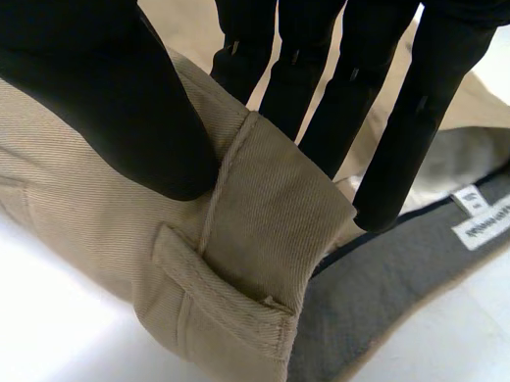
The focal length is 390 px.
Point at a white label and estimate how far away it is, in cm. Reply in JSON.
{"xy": [498, 216], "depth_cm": 25.6}
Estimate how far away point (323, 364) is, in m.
0.172
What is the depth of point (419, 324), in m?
0.193
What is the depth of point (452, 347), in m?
0.190
